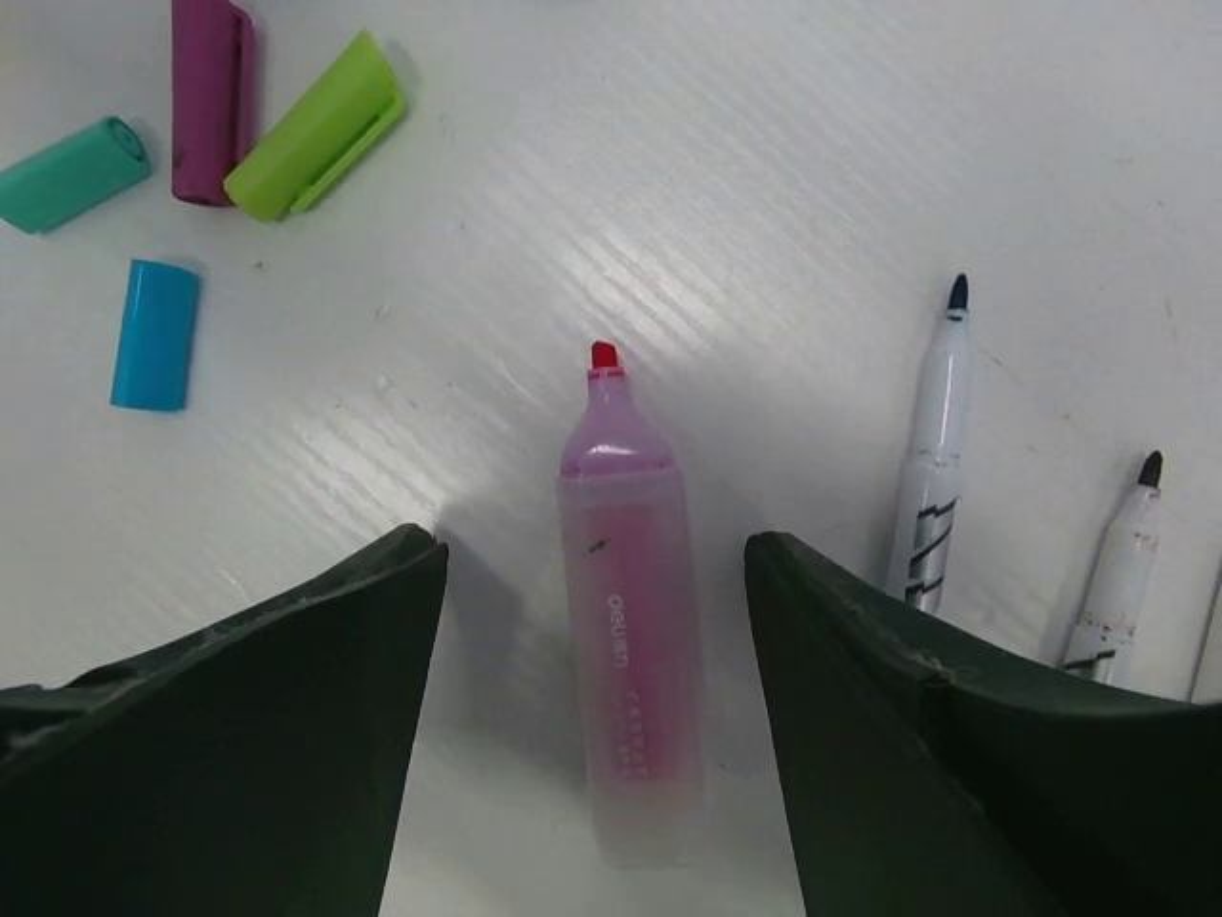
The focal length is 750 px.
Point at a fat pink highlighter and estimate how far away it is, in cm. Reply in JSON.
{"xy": [634, 616], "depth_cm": 14.2}
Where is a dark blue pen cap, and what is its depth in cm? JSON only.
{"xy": [163, 291], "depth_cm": 15.1}
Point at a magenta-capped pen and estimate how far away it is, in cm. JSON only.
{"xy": [214, 33], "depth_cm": 14.5}
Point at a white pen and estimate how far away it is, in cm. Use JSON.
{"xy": [930, 469], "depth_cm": 14.2}
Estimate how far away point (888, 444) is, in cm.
14.8
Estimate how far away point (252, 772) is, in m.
0.071
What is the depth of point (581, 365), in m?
0.152
